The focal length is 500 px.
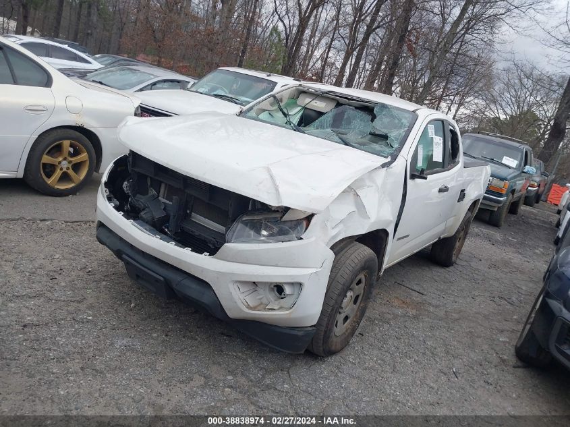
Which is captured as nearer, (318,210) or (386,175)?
(318,210)

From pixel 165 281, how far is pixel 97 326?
67 centimetres

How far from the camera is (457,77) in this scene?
23.2 meters

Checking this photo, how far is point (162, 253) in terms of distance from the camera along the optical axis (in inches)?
122

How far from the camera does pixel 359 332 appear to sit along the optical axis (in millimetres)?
4094

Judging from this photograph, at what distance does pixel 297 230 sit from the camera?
9.87ft

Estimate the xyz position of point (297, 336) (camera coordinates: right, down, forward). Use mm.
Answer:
(74, 748, 3070)

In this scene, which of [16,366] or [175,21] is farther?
[175,21]

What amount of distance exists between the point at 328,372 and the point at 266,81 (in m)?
6.26

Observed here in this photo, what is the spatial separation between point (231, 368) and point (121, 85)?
24.4 feet

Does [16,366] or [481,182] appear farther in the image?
[481,182]

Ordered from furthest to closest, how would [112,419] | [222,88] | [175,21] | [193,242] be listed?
[175,21] → [222,88] → [193,242] → [112,419]

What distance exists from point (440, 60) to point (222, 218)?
14.3 metres

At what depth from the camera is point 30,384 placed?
2.69m

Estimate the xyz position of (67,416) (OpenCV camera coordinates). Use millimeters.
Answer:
(-1091, 1020, 2529)

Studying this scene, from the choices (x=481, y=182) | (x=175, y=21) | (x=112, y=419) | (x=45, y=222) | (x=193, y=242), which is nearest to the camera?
(x=112, y=419)

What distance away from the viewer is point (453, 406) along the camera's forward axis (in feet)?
11.2

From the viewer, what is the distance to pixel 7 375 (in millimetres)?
2727

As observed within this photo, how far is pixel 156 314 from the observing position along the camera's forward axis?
370cm

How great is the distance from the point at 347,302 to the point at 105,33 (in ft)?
139

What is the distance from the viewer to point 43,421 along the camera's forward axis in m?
2.46

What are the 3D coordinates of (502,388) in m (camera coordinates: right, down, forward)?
(1.65, 1.32, 3.81)

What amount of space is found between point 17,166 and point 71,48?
11178 mm
